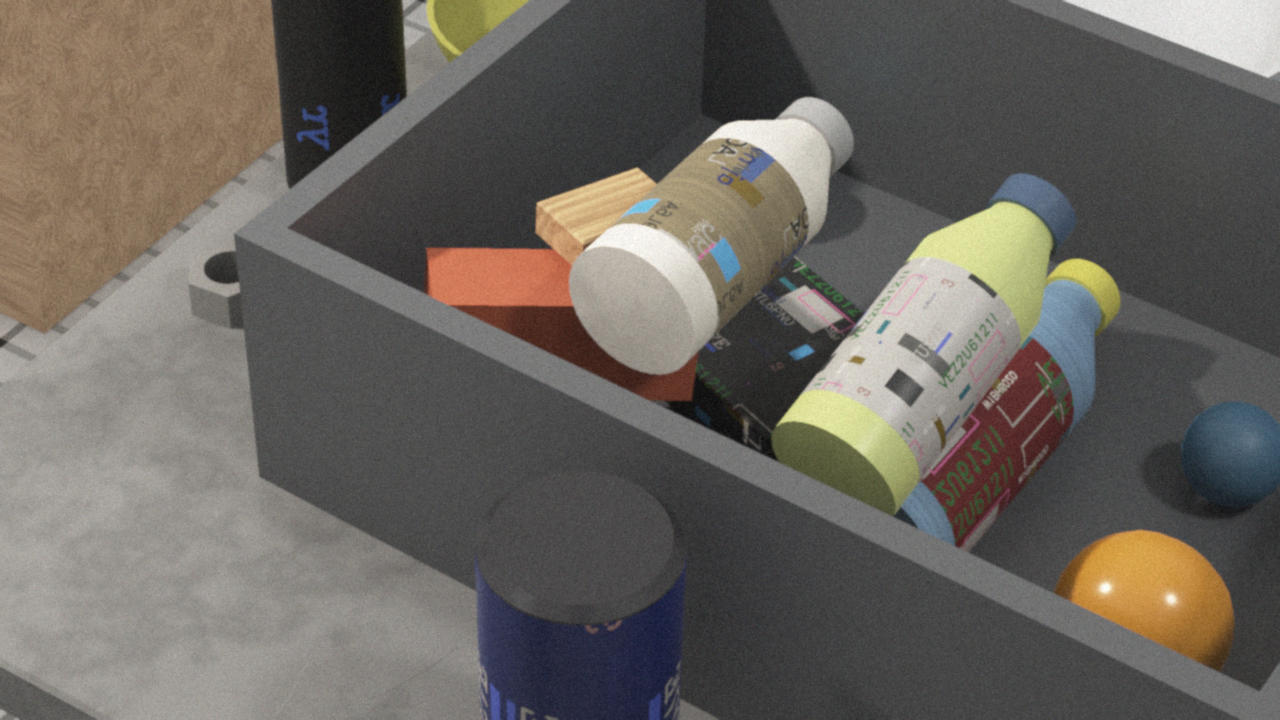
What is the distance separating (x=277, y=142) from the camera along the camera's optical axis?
273.3cm

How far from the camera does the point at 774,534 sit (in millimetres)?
881

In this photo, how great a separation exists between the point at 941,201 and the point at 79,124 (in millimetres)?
1428

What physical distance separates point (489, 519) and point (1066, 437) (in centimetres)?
29.6

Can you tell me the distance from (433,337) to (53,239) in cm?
160.7

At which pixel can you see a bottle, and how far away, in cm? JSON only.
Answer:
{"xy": [709, 236], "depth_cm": 95.5}

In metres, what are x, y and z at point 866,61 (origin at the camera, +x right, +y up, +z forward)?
(0.094, 0.124, 1.138)

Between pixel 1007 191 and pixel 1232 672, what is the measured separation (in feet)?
0.621

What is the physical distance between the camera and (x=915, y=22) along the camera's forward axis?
3.645ft

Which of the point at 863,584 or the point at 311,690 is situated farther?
the point at 311,690

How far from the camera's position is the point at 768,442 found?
102.0 cm

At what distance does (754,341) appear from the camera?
1.057 m

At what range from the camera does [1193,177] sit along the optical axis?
1.073m

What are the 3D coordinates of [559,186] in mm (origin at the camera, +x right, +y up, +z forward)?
(-33, 72, 1126)

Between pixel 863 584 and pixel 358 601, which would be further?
pixel 358 601

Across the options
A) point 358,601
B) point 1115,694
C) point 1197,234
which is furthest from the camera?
point 1197,234

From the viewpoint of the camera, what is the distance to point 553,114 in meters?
1.097

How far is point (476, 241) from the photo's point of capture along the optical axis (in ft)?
3.559
